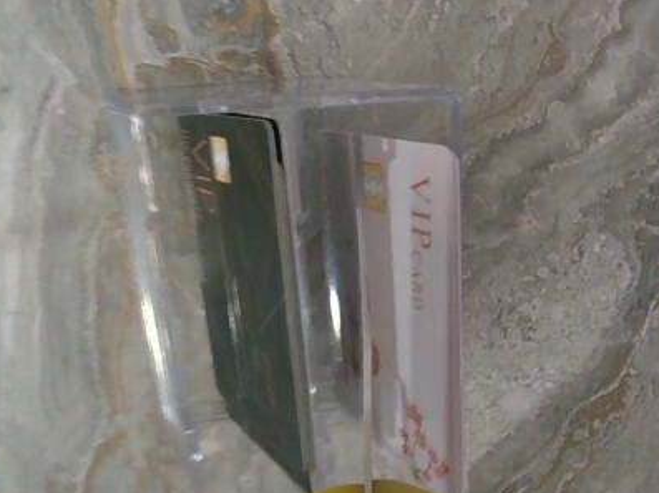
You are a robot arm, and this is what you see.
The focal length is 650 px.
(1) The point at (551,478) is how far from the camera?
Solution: 229 millimeters.
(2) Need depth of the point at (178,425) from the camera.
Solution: 211 millimeters.
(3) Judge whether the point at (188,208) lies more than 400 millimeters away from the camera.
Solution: Nope.
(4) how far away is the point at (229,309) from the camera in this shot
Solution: 175 millimeters.
